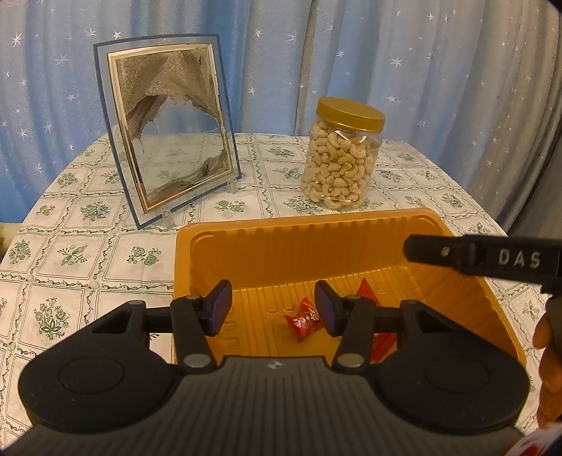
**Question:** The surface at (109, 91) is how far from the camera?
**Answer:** Around 8.2 inches

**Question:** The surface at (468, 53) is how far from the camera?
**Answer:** Around 20.6 inches

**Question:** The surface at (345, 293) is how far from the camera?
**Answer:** Around 10.0 inches

